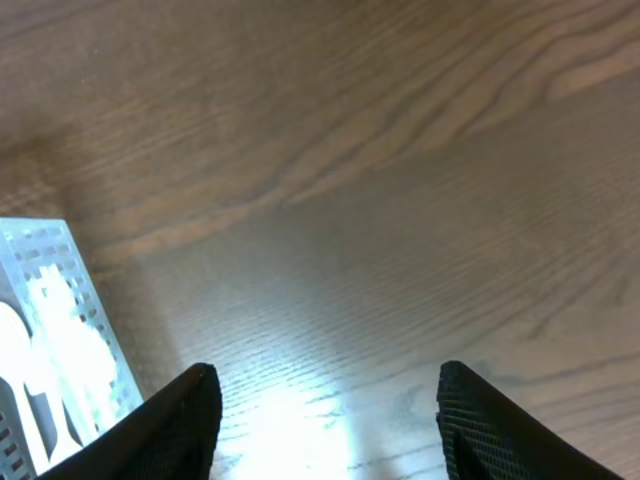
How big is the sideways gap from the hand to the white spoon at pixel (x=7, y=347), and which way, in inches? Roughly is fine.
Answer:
From here, 10 inches left.
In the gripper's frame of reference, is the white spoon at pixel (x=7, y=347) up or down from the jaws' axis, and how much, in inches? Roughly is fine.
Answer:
Shift 6 inches down.
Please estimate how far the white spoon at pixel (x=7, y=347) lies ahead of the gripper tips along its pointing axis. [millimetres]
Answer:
Roughly 205 millimetres.
